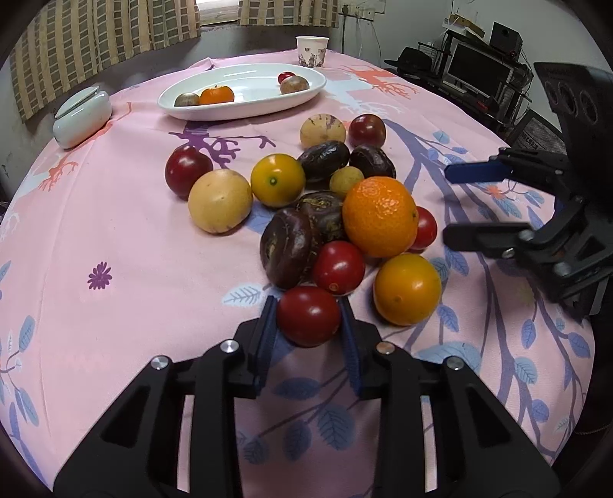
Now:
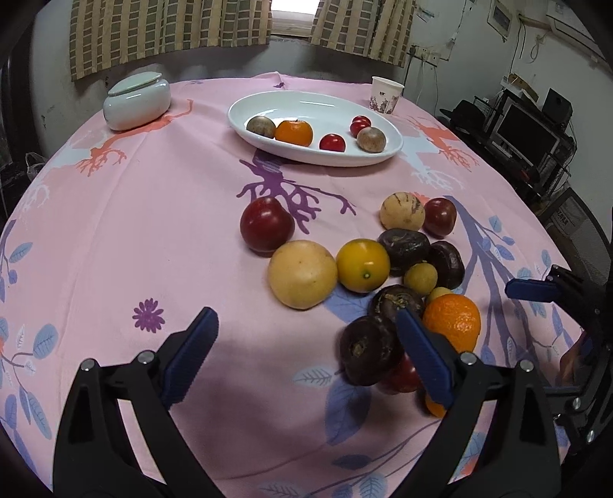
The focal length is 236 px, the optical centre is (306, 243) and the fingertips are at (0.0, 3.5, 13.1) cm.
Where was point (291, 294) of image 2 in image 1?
[206, 217]
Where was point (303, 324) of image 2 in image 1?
[227, 247]
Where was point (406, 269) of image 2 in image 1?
[329, 177]
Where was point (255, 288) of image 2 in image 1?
[183, 227]
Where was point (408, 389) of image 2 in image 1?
[343, 287]
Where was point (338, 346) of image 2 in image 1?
[260, 257]
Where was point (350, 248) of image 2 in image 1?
[259, 165]
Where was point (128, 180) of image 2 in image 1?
[80, 180]
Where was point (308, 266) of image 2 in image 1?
[216, 187]
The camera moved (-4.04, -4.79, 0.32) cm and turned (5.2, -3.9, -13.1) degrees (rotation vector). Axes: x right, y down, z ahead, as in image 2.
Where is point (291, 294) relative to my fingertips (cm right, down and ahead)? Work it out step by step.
Same point in image 1: (206, 217)
Lens distortion: small
With the camera's turn undone = (206, 217) rotated by (-5.2, 3.9, 13.1) degrees = (231, 219)
Disparity in y = 219 - 294 = -75 px
Pixels from centre = 219 - 243 = -24 px
Depth = (focal length × move down - pixels from centre × move ahead) / disparity = (236 × (-4.79) - (-24) × 0.32) / (-75) = (-1130.44 - (-7.68)) / (-75) = -1122.76 / (-75) = 15.0 cm
Right of the camera = (x - centre x) × depth / focal length = (291 - 306) × 15.0 / 236 = -1.0 cm
Down from the camera = (y - centre y) × depth / focal length = (294 - 243) × 15.0 / 236 = 3.2 cm
Offset = (right, down, depth) - fingertips = (-1.0, 3.2, 15.0) - (0.0, 3.5, 13.1) = (-1.0, -0.3, 1.9) cm
Between the fingers? no
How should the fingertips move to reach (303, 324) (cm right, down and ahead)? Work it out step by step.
Same point in image 1: (227, 247)
Lens distortion: small
With the camera's turn undone = (227, 247) rotated by (-5.2, 3.9, 13.1) degrees = (243, 252)
Disparity in y = 252 - 324 = -72 px
Pixels from centre = 252 - 243 = 9 px
Depth = (focal length × move down - pixels from centre × move ahead) / disparity = (236 × (-4.79) - 9 × 0.32) / (-72) = (-1130.44 - 2.88) / (-72) = -1133.32 / (-72) = 15.7 cm
Right of the camera ≈ -0.2 cm
Down from the camera ≈ 5.6 cm
Offset = (right, down, depth) - fingertips = (-0.2, 5.6, 15.7) - (0.0, 3.5, 13.1) = (-0.2, 2.1, 2.6) cm
Between the fingers? no
